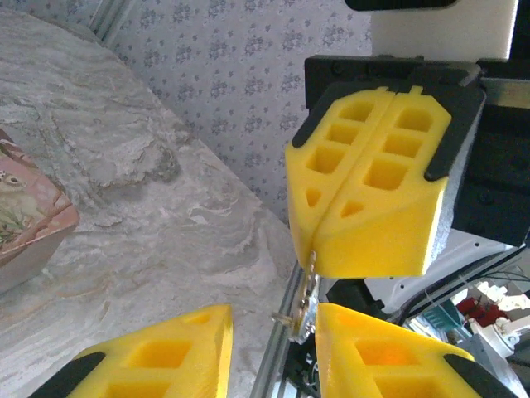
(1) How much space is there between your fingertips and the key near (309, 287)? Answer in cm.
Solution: About 1.4 cm straight-line.
